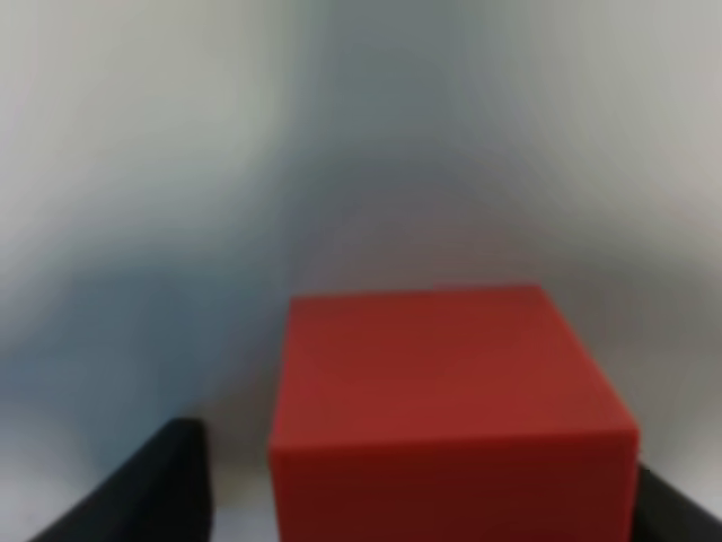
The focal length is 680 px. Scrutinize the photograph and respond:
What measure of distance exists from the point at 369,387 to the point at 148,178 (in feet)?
0.133

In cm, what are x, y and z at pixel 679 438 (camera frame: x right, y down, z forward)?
(5.0, 2.7, 10.9)

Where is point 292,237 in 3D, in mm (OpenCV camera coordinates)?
(-10, -4, 98)

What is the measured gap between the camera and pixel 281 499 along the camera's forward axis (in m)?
0.075

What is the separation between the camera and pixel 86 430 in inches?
4.11

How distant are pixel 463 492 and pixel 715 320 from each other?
0.053 meters

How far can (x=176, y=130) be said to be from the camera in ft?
0.295

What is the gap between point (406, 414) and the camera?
77 mm

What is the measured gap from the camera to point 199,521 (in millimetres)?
105

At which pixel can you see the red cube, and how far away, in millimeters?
[451, 408], 78 millimeters

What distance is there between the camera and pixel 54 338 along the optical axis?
0.324ft

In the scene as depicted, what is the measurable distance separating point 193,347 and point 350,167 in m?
0.035

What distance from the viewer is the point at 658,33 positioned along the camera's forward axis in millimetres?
91

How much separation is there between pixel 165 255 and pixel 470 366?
45 millimetres

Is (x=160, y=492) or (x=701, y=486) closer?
(x=160, y=492)

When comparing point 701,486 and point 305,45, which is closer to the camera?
point 305,45

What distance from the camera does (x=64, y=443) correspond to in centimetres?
10.4
